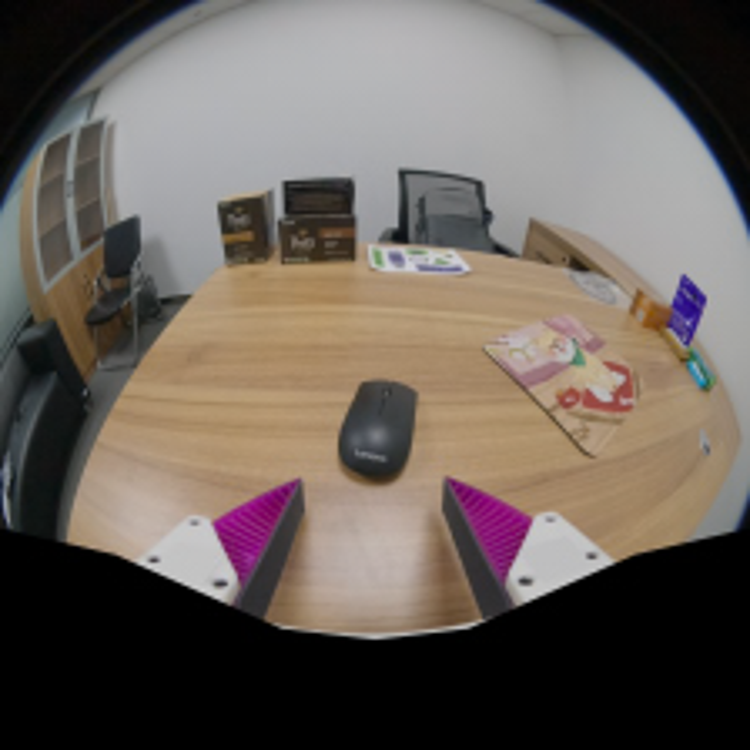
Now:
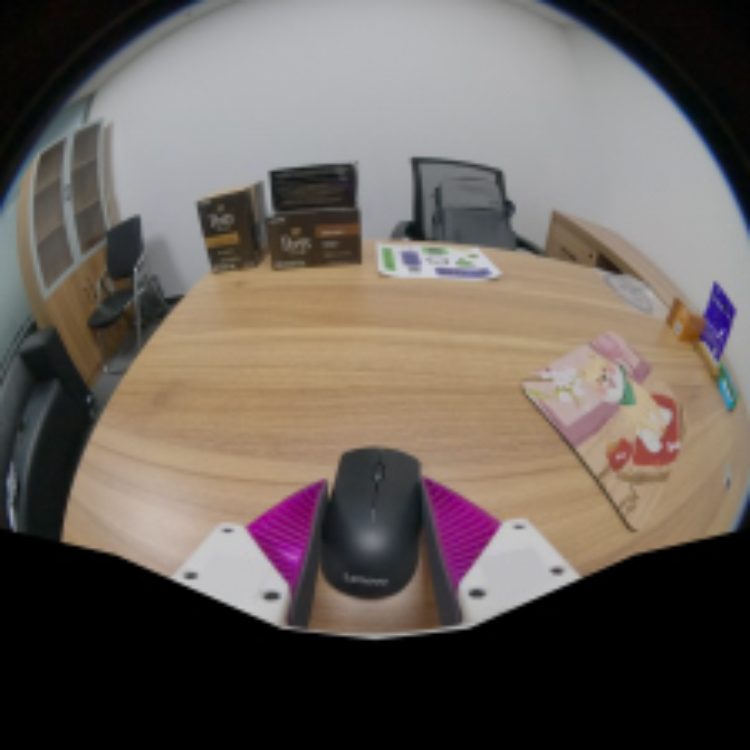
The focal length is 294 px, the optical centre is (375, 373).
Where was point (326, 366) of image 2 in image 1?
[333, 331]
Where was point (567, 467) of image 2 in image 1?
[520, 400]
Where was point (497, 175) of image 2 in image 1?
[477, 186]
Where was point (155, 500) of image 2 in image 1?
[192, 428]
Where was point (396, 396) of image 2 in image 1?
[386, 350]
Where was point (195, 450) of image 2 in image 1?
[230, 388]
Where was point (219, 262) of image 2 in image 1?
[233, 257]
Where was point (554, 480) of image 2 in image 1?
[509, 408]
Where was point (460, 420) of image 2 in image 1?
[434, 365]
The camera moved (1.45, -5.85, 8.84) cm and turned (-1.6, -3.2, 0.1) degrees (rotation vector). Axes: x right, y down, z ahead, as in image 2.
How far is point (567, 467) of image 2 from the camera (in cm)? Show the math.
Match in image 1: (520, 400)
Lens distortion: too large to triangulate
Estimated depth ≈ 20.2 cm
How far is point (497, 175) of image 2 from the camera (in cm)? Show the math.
Match in image 1: (477, 186)
Lens distortion: too large to triangulate
Estimated depth ≈ 97.8 cm
